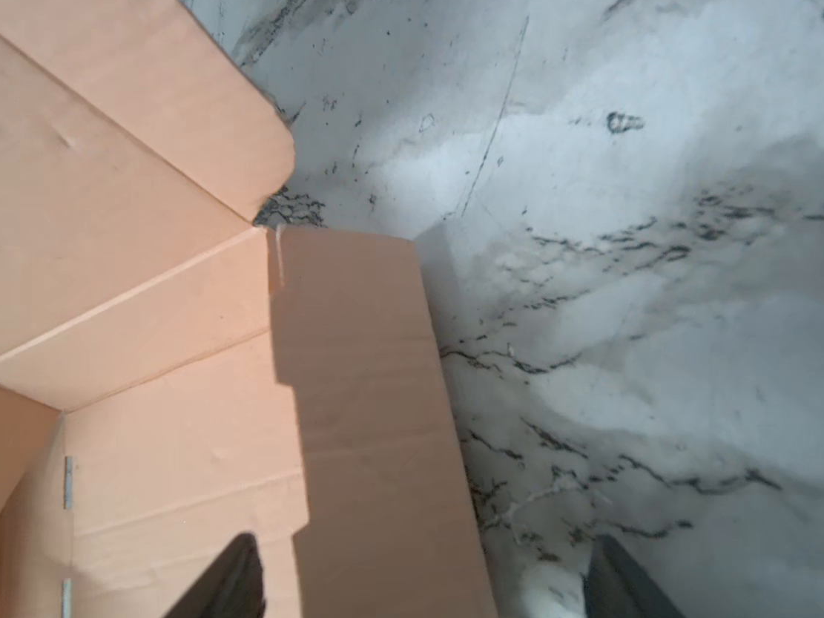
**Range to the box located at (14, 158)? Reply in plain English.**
The distance from the camera to the box located at (14, 158) is 10.5 centimeters.

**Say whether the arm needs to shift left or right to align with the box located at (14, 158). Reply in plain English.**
To center on the box located at (14, 158), the arm must translate left.

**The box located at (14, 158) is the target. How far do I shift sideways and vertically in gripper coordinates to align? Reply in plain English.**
To line the gripper up with the box located at (14, 158) in its own frame, it should move 8.8 centimeters to the left and 6.3 centimeters up.

